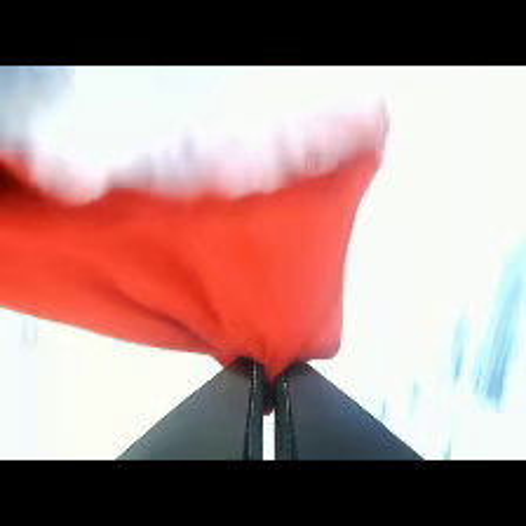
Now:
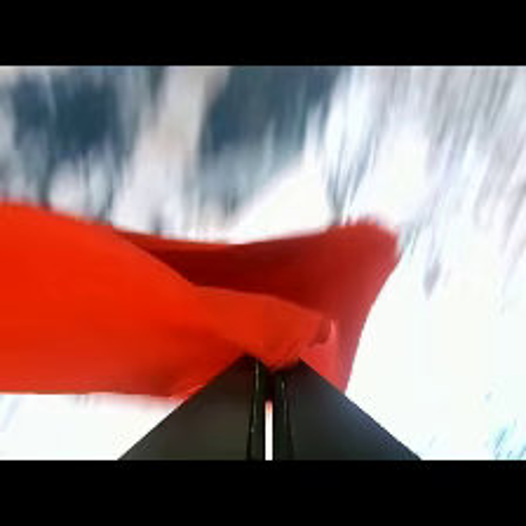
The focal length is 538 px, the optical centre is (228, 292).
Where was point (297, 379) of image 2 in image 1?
on the gripper
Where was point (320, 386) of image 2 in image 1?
on the gripper
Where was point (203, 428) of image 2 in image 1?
on the gripper
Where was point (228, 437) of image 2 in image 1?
on the gripper
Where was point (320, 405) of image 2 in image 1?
on the gripper
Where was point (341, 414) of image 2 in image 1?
on the gripper
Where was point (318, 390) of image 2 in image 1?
on the gripper
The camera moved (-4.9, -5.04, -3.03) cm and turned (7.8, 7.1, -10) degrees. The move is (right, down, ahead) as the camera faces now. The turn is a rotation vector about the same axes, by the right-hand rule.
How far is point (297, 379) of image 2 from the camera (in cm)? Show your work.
Same point in image 1: it moves with the camera, so can't triangulate
Estimated depth ≈ 15.0 cm
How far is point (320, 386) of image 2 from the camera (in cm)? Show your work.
Same point in image 1: it moves with the camera, so can't triangulate
Estimated depth ≈ 14.1 cm
